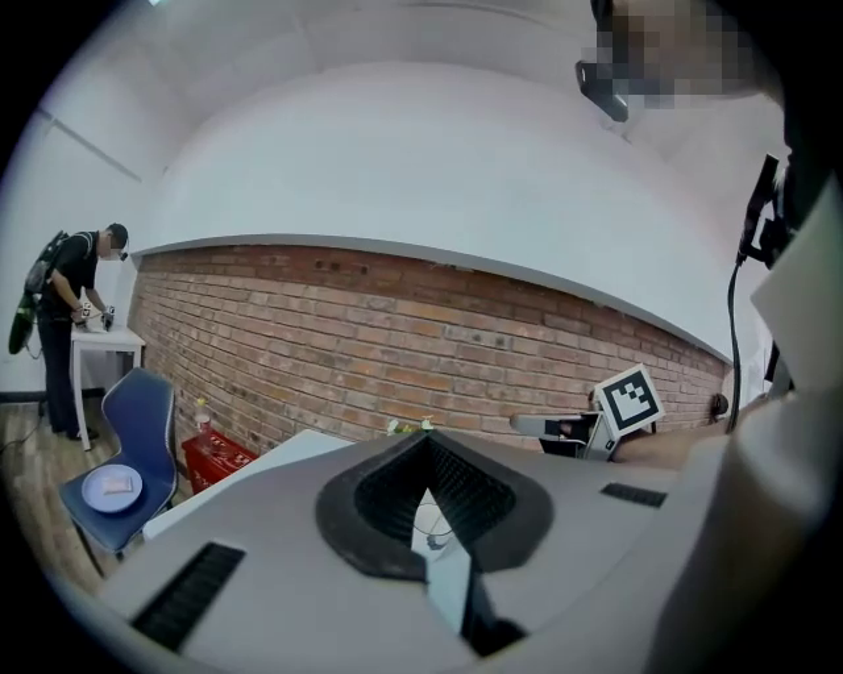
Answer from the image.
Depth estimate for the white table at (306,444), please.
21.7 in.
